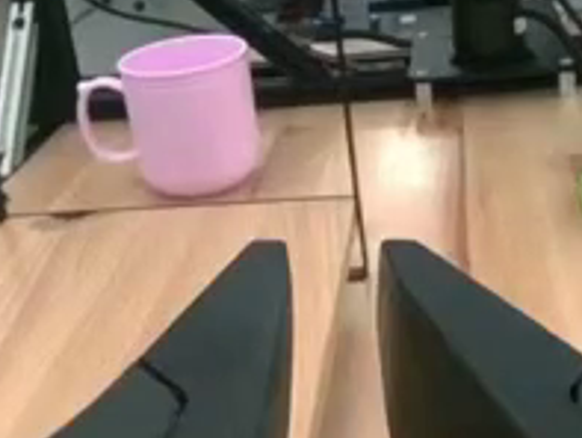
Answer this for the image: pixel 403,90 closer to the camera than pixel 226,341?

no

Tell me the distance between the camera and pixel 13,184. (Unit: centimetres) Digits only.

70.2

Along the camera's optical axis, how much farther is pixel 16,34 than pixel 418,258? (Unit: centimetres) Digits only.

67.0

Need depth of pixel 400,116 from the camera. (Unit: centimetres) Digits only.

72.2

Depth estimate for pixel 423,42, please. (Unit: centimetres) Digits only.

80.4

